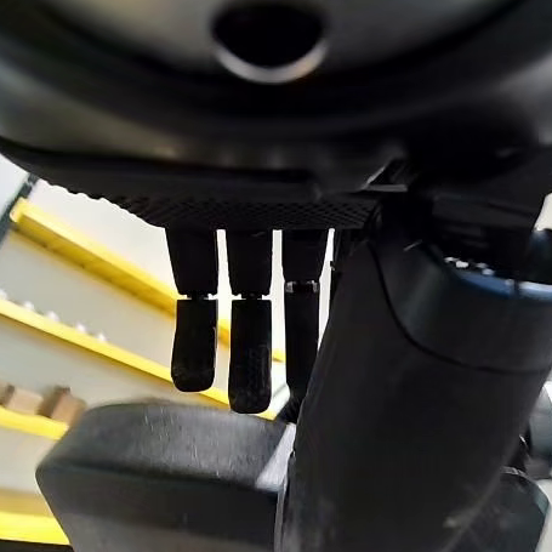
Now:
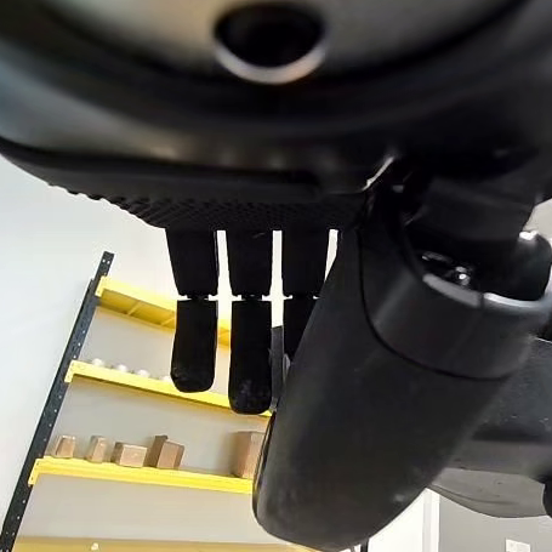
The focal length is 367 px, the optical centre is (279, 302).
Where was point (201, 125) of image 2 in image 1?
on the gripper
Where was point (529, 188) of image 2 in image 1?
on the gripper
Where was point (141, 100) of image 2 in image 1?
on the gripper
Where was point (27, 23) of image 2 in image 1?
on the gripper
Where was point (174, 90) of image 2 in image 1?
on the gripper
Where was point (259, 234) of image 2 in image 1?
on the gripper
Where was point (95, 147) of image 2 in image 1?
on the gripper
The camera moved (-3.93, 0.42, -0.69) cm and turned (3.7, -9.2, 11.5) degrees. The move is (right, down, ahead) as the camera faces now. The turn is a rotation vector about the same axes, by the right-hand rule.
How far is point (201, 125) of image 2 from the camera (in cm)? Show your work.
In image 1: it moves with the camera, so can't triangulate
Depth ~ 6.2 cm
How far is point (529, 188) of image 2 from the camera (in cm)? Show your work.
In image 1: it moves with the camera, so can't triangulate
Depth ~ 6.8 cm
